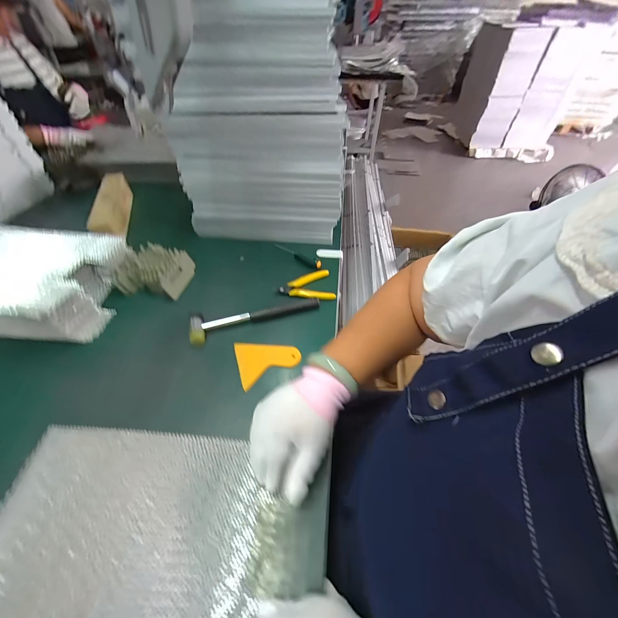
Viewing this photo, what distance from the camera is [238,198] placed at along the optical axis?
0.57m

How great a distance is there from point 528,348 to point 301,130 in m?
0.49

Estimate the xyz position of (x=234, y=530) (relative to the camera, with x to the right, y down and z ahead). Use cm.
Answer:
(-8.4, 25.1, 29.7)

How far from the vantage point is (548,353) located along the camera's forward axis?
0.16m

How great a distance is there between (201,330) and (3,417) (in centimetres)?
32.2

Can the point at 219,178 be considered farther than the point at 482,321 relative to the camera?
Yes

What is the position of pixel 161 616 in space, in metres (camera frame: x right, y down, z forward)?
(-0.141, 0.294, 0.251)

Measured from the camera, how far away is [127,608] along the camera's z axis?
25.4cm

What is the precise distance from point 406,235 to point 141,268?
0.91 metres

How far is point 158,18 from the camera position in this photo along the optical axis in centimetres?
22.7

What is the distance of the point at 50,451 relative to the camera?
1.126 feet

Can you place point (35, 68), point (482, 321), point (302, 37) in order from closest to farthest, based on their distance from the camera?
1. point (482, 321)
2. point (302, 37)
3. point (35, 68)

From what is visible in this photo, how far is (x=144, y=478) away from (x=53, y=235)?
1.626ft

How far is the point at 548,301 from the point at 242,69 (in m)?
0.55

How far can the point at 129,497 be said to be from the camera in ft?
1.03

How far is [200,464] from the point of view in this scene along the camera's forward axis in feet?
1.10

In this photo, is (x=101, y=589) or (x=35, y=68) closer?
(x=101, y=589)

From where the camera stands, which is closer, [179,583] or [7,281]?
[179,583]

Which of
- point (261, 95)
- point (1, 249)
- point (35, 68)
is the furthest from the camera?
point (35, 68)

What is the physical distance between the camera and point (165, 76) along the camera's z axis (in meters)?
0.26

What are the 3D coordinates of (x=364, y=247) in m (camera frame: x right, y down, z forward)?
(0.185, -0.207, 0.883)

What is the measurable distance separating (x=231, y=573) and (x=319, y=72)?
26.85 inches

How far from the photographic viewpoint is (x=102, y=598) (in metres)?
0.26
